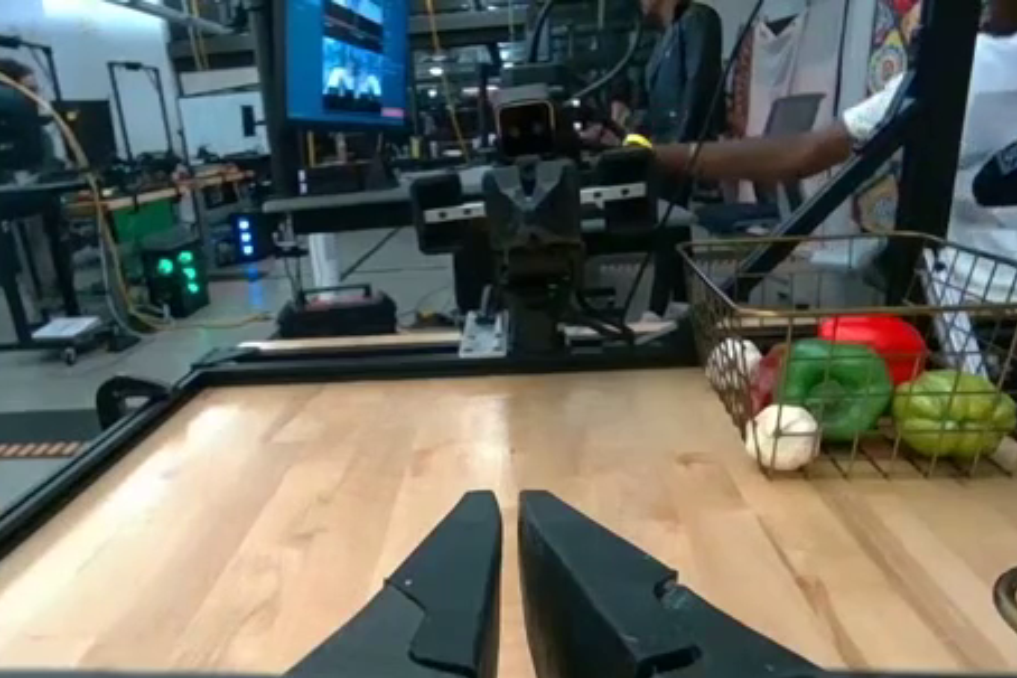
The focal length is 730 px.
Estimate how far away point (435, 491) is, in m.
0.523
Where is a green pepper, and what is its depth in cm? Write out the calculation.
Pixel: (836, 383)
Endpoints: (784, 373), (889, 406)
Apparent span = sqrt((889 - 784)^2 + (406 - 373)^2) = 110 px
Real span: about 7.5 cm
Depth = focal length * real span / apparent span = 730 * 7.5 / 110 = 49.8 cm
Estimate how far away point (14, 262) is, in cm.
427.6
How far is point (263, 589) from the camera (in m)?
0.424
